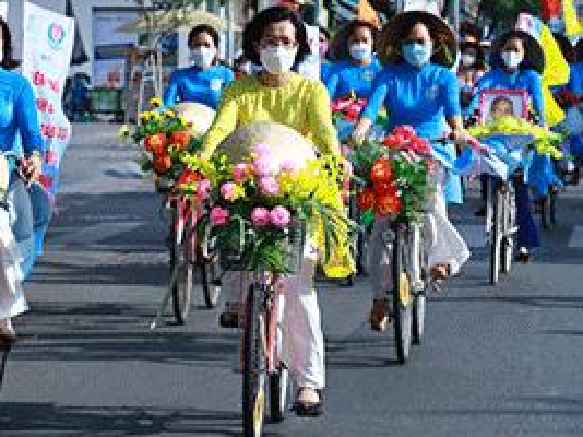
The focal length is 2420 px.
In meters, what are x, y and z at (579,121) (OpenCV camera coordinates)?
(3.09, -1.04, 25.96)

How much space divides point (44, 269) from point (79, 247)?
211 cm

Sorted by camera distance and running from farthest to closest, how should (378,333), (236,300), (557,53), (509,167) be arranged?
(557,53), (509,167), (378,333), (236,300)

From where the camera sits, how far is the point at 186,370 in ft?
40.0

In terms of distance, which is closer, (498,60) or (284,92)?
(284,92)

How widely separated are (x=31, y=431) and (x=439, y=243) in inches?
155

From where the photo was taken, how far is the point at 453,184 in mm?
14087

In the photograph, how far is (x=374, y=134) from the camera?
14.7m

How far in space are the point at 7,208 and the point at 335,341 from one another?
3554 millimetres

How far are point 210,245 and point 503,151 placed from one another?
726cm

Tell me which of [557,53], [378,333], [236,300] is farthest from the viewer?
[557,53]

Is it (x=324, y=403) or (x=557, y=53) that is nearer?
(x=324, y=403)

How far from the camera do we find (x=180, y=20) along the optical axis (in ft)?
162

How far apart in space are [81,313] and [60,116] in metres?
2.25

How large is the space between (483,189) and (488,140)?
1.86 ft

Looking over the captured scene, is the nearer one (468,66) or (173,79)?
(173,79)

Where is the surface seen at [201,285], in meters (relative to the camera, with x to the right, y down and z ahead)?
(-0.60, 0.45, 16.29)

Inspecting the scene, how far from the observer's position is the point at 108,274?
18.1m

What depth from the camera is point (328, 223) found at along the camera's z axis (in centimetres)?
993

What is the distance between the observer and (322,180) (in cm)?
981

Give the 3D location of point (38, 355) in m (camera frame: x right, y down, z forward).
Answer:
(-1.35, 0.73, 12.91)

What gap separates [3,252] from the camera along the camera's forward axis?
34.1 ft

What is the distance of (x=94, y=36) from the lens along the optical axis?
60.5m
